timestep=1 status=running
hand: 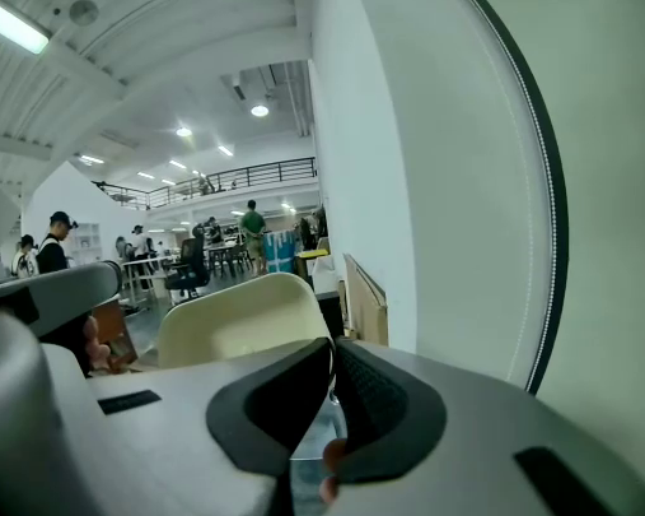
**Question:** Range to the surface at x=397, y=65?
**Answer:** 14.1 centimeters.

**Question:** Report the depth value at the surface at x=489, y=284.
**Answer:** 17.8 centimeters.

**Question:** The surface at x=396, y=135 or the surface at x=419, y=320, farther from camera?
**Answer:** The surface at x=419, y=320.

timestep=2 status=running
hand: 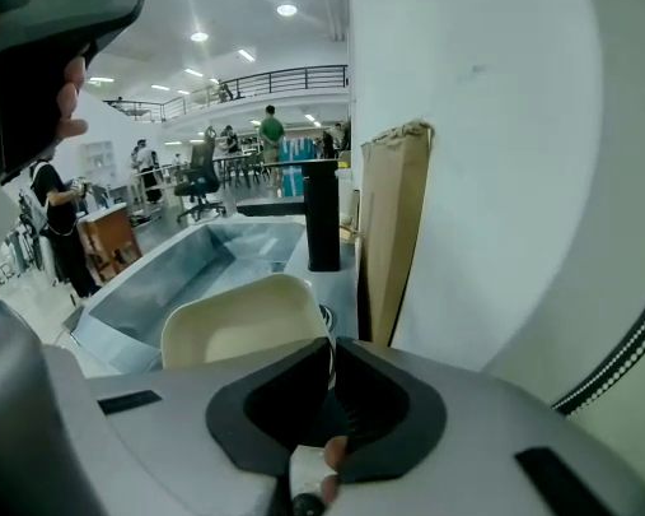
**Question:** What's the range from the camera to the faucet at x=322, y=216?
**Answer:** 27.3 centimeters.

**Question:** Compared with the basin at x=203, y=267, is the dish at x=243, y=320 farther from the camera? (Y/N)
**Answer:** N.

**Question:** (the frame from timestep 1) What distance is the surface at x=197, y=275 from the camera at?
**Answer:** 231.2 centimeters.

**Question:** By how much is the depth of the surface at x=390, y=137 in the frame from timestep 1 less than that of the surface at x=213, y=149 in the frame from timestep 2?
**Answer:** 188.6 centimeters.

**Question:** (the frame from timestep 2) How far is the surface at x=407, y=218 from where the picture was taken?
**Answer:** 12.1 centimeters.

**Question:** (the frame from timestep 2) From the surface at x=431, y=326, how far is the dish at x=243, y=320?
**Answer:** 12.4 centimeters.

